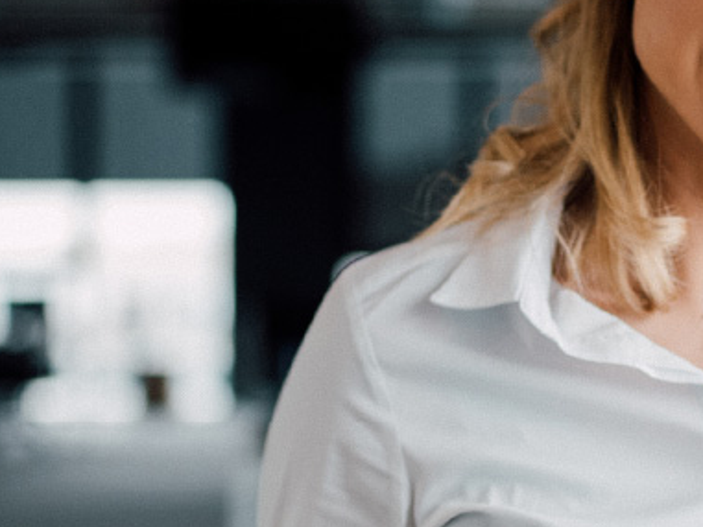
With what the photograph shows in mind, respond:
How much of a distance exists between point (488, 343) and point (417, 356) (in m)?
0.04

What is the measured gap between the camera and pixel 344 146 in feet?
46.6

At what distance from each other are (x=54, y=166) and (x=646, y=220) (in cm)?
1458

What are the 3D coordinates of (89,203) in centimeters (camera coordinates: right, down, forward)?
(-237, -54, 1536)

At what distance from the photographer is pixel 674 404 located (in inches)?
36.7

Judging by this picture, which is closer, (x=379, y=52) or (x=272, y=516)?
(x=272, y=516)

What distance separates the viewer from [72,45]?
15.2m

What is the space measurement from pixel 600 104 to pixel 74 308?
14312mm

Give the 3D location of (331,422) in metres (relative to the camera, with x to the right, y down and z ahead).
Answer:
(-0.01, 0.10, 1.00)

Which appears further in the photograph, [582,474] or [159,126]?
[159,126]

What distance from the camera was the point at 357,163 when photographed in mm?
14352

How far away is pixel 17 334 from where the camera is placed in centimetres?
1234

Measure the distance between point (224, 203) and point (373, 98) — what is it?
5.41 ft

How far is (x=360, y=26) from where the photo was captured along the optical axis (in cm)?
920

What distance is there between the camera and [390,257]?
41.2 inches

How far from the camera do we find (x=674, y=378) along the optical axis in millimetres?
926

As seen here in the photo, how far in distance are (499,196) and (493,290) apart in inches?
4.6

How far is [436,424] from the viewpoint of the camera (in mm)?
984

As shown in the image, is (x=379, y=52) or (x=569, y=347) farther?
(x=379, y=52)

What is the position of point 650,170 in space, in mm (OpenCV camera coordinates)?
(193, -60, 1072)

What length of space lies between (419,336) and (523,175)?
171 mm
